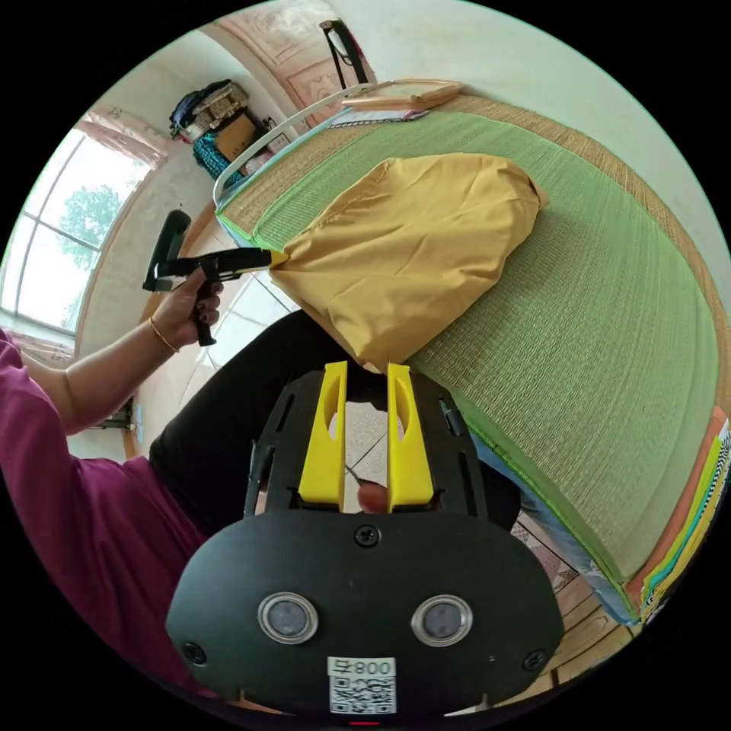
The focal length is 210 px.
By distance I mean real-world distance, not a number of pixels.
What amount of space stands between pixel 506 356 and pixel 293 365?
0.772ft

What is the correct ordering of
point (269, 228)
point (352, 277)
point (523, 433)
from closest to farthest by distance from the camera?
point (523, 433)
point (352, 277)
point (269, 228)

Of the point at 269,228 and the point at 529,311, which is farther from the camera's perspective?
the point at 269,228

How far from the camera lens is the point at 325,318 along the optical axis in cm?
23.3

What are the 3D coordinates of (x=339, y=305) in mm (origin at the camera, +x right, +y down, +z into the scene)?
(-31, -69, 212)

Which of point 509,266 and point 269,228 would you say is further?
point 269,228

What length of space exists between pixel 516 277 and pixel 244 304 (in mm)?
1478

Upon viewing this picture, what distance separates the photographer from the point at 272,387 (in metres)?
0.228

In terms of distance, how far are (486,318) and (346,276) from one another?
0.535 ft

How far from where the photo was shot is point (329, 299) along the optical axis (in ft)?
0.731

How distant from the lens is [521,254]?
206 mm

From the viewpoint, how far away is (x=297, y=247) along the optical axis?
26.3cm

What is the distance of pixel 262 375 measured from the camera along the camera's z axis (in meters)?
0.230

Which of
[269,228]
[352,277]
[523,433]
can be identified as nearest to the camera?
[523,433]

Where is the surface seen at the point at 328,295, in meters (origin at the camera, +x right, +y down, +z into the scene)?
(-0.045, -0.085, 0.225)

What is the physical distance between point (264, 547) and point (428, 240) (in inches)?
10.65

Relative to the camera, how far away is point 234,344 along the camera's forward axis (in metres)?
1.186

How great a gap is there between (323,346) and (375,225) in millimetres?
175

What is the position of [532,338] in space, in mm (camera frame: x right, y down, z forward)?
(176, -37, 188)

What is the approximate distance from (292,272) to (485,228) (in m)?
0.245

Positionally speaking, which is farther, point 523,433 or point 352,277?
point 352,277

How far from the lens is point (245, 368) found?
23.3 cm

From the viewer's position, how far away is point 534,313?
0.629ft
